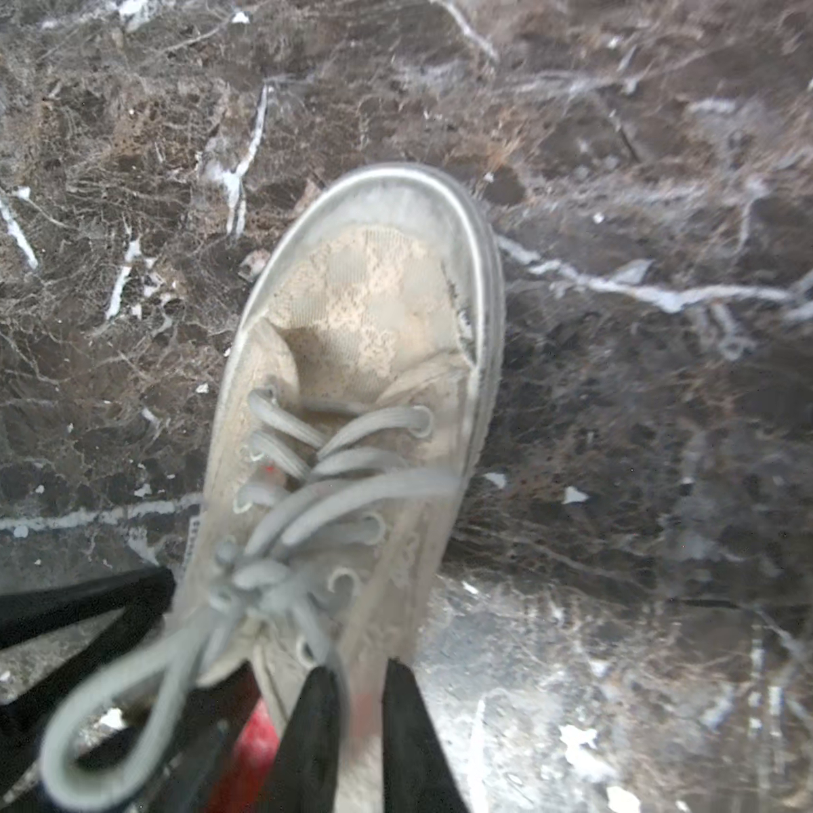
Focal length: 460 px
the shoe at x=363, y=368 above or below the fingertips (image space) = above
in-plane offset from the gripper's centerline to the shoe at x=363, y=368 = right 0.2 cm and up 3.3 cm
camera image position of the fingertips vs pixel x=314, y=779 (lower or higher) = higher
